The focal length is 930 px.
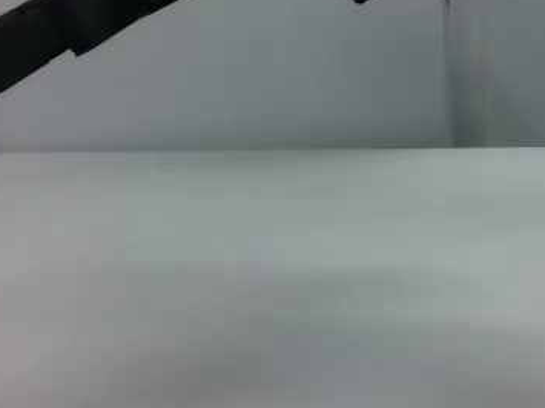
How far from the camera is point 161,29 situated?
2.472ft

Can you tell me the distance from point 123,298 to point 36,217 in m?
0.173

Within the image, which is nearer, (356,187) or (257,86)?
(356,187)

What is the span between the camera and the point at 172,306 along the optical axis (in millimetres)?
443

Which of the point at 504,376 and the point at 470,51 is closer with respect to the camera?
the point at 504,376

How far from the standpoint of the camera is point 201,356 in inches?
15.26

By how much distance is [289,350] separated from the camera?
15.25 inches

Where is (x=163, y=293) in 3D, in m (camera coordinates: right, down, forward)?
(-0.053, 0.044, 0.459)

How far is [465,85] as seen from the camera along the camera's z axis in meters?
0.727

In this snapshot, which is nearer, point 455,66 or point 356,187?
point 356,187

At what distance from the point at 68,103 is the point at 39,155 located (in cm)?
5.0

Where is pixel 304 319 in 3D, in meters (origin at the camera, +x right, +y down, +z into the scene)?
(0.014, 0.051, 0.415)

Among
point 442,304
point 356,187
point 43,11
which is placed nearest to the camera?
point 43,11

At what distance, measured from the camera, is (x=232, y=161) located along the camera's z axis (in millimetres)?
712

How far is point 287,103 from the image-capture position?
0.751 m

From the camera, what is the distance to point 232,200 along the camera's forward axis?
0.609 meters

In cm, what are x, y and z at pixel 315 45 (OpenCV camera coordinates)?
(3.4, -12.6, 73.5)

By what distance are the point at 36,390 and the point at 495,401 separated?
0.575 ft

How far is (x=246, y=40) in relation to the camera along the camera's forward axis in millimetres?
743

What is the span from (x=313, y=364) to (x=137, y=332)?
0.088 meters

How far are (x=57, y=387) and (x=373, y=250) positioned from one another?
0.622 feet

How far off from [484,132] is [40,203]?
343 mm

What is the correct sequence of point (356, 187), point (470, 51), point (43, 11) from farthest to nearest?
1. point (470, 51)
2. point (356, 187)
3. point (43, 11)
